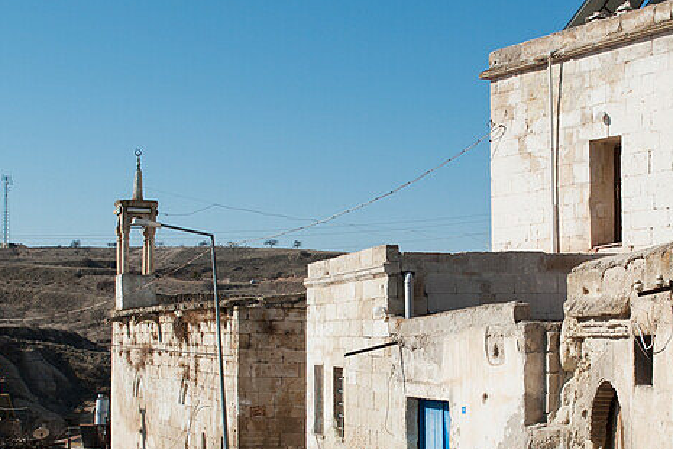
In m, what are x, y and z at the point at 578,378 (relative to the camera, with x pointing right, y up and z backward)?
(2.29, -1.46, -10.84)

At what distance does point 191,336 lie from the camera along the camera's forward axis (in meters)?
25.2

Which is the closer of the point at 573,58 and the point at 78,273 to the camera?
the point at 573,58

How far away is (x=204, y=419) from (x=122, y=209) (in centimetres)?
975

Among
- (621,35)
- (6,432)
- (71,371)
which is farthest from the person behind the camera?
(71,371)

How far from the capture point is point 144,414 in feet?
95.7

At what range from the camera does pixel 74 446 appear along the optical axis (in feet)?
146

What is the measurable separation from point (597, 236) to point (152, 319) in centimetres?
1311

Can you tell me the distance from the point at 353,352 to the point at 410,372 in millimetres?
2409

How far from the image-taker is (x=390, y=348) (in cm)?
1608

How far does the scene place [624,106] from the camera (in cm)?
1798

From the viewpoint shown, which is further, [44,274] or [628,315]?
[44,274]

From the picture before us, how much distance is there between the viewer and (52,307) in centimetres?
7077

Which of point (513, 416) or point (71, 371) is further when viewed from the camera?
point (71, 371)

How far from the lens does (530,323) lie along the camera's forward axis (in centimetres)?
1189

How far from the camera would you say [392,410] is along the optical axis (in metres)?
15.9

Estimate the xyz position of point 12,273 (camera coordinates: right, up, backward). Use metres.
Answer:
(-20.90, -3.24, -77.06)

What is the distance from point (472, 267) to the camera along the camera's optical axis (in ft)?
55.9

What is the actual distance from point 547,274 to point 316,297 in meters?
4.12

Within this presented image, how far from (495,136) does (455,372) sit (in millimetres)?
7588

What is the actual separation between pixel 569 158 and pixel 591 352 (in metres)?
8.82

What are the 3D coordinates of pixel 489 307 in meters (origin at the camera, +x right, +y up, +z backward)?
(1.70, -0.92, -12.79)

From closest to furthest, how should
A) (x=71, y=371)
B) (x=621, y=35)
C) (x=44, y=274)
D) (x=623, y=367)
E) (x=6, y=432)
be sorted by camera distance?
(x=623, y=367) → (x=621, y=35) → (x=6, y=432) → (x=71, y=371) → (x=44, y=274)
